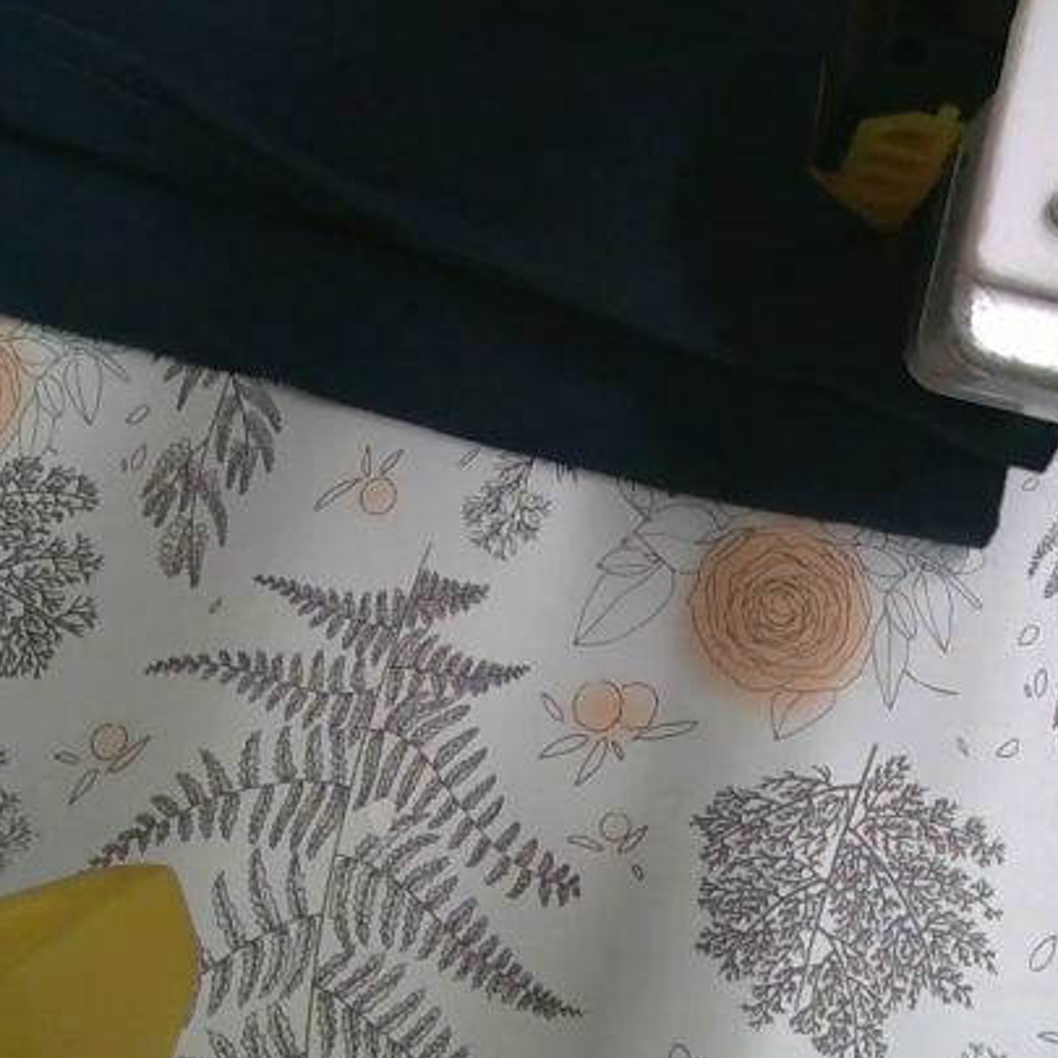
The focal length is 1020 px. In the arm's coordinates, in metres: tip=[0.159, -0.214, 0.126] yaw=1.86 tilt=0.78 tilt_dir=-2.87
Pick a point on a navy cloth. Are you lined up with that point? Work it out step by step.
Navy cloth: at (455, 168)
Where the gripper would land if it went straight down: (684, 891)
Gap right in the picture ≈ -0.052 m
Gap up in the picture ≈ 0.162 m
Picture right, in the arm's axes = (cos(yaw), sin(yaw)) = (cos(1.86), sin(1.86)) = (-0.285, 0.958)
Picture up, in the arm's axes = (-sin(yaw), cos(yaw)) = (-0.958, -0.285)
Move = gap right * picture right + gap up * picture up = -0.052 * (-0.285, 0.958) + 0.162 * (-0.958, -0.285) = (-0.140, -0.096) m
Goal = tip + move = (0.159, -0.214) + (-0.140, -0.096) = (0.019, -0.310) m
Distance to move = sqrt((-0.140)^2 + (-0.096)^2) = 0.170 m
Lined up (within 0.02 m)? 0.170 >= 0.02, so no
